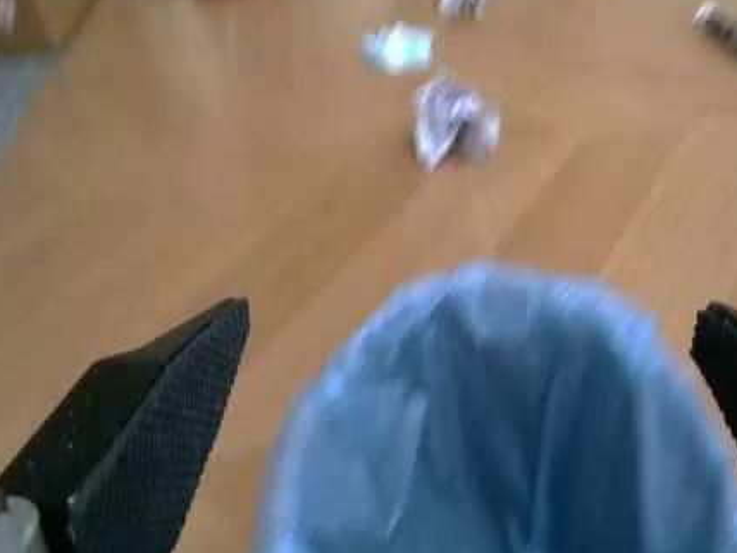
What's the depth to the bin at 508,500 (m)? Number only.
0.443
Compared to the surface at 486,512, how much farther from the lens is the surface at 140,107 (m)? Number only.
0.640
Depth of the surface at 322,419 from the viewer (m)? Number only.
0.342
